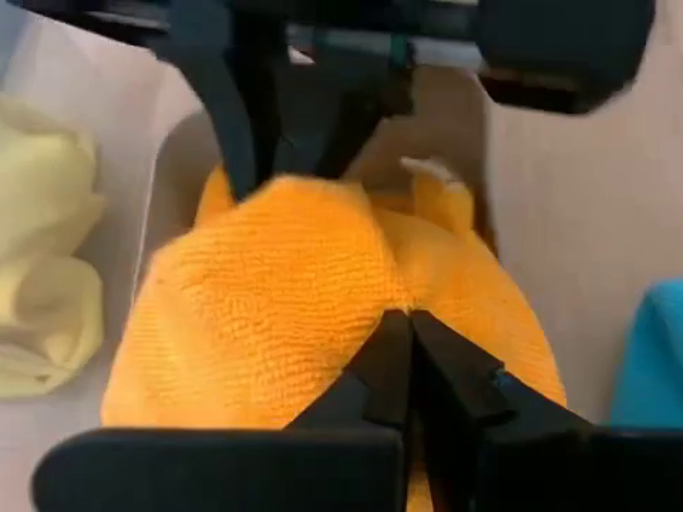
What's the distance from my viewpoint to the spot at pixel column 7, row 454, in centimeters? Estimated at 26.6cm.
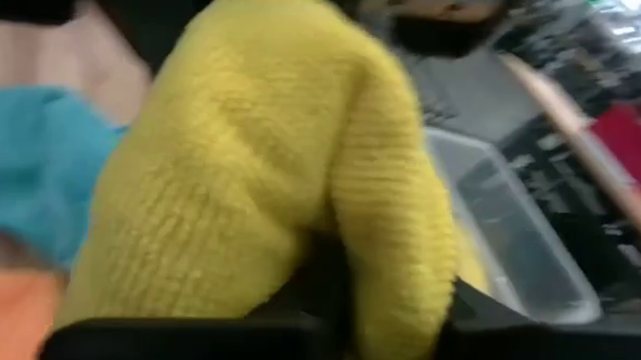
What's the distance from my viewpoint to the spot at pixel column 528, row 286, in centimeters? Estimated at 45.4cm.
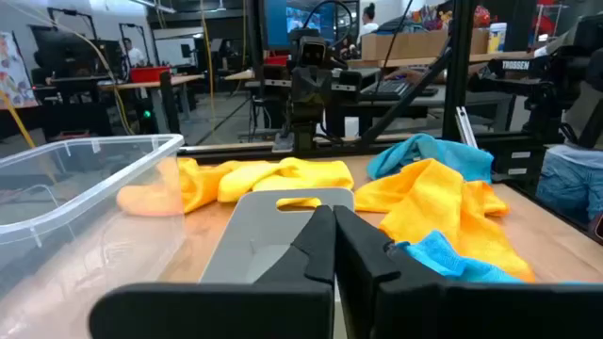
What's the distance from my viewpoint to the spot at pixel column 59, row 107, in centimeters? Estimated at 358.9cm.
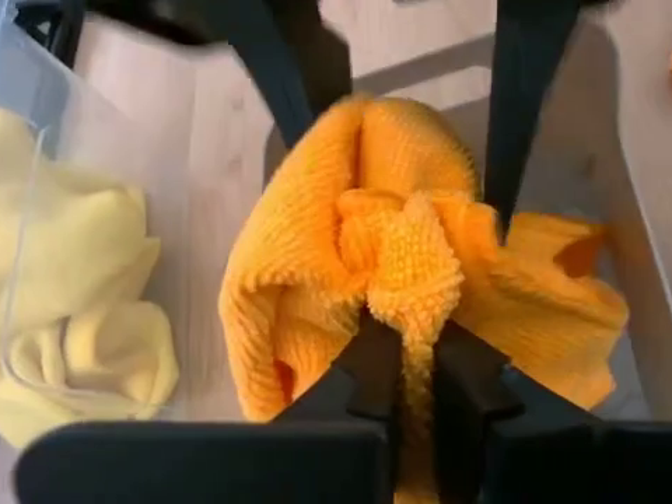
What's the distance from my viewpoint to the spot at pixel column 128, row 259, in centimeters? Estimated at 25.8cm.
